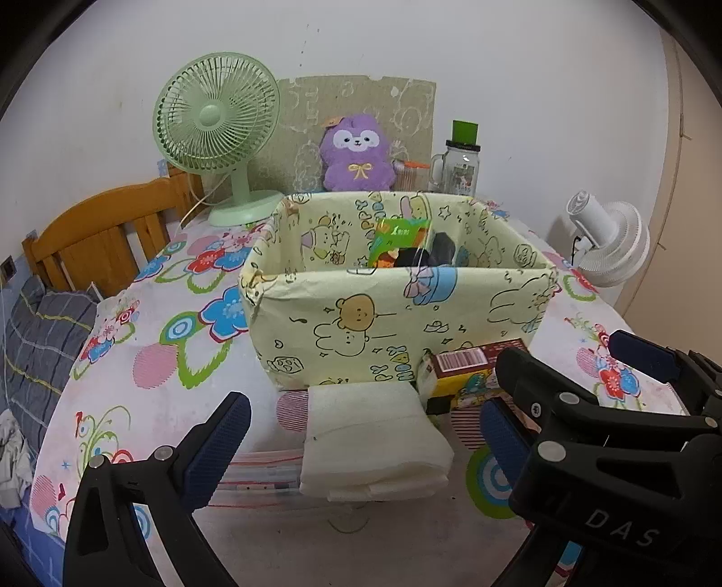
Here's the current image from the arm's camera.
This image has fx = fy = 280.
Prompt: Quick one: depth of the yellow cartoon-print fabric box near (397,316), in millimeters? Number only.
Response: 148

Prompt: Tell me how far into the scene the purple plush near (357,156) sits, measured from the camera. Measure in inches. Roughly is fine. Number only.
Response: 18

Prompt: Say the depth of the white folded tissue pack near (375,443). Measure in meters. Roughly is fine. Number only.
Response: 0.12

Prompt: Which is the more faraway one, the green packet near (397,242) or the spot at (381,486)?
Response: green packet near (397,242)

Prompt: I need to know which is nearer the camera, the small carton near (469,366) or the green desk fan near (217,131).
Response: small carton

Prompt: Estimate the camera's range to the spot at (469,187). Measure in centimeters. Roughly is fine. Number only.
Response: 49

